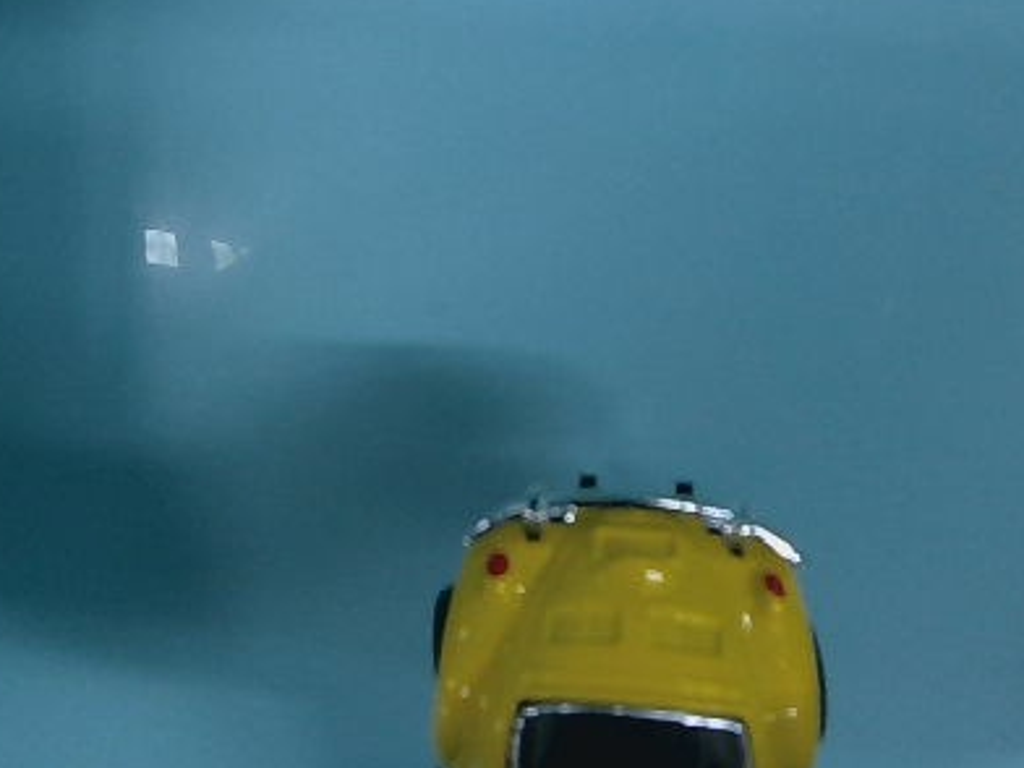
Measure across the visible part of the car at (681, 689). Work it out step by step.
Actual size ≈ 4.2 cm
Edge pixels: (437, 689), (824, 689)
Apparent size = 824 − 437 = 387 px
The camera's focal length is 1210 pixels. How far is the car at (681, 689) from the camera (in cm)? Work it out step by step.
Distance from the camera = focal length × actual size / apparent size = 1210 × 4.2 / 387 = 13.1 cm
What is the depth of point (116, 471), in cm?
22.4
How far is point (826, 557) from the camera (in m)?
0.202
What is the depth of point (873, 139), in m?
0.193
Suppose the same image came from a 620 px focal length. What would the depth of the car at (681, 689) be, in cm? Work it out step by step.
Distance from the camera = focal length × actual size / apparent size = 620 × 4.2 / 387 = 6.7 cm
